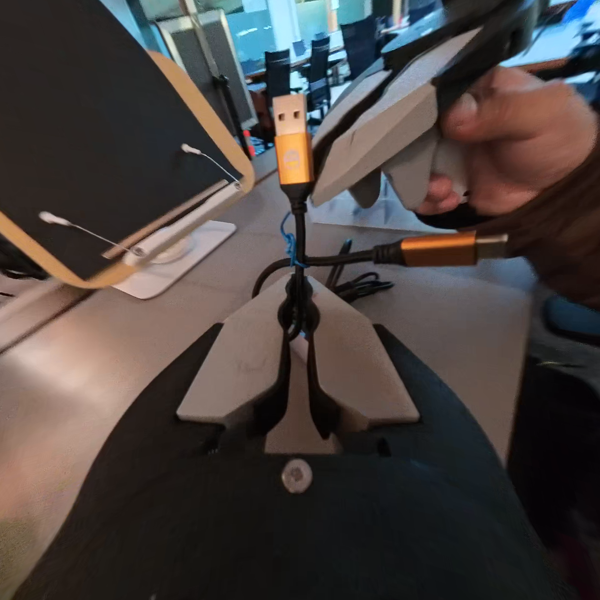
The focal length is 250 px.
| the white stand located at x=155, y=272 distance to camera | 17 in |
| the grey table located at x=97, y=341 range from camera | 14 in |
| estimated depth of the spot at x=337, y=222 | 17 in |
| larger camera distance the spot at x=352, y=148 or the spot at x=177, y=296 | the spot at x=177, y=296 |
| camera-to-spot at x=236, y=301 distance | 14 in |
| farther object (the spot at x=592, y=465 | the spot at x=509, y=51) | the spot at x=592, y=465 |
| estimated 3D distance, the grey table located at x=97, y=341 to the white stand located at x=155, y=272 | 6 in |
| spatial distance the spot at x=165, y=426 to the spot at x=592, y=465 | 16 in |
